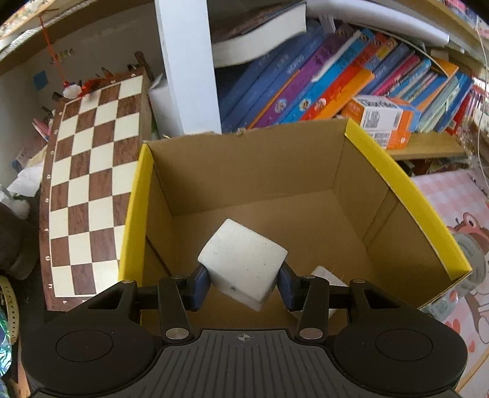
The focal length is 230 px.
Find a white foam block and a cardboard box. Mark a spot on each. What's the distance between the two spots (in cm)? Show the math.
White foam block: pixel (241, 261), depth ≈ 13.7 cm
Cardboard box: pixel (314, 187), depth ≈ 31.1 cm
Difference in the image plane ≈ 12.0 cm
Depth difference = 31.1 - 13.7 = 17.4 cm
Total distance = sqrt(difference in the image plane^2 + depth difference^2) = sqrt(12.0^2 + 17.4^2) = 21.1 cm
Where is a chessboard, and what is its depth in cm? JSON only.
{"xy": [99, 132], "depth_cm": 21.0}
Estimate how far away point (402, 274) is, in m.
0.187
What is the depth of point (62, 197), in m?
0.193
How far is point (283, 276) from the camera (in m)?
0.124
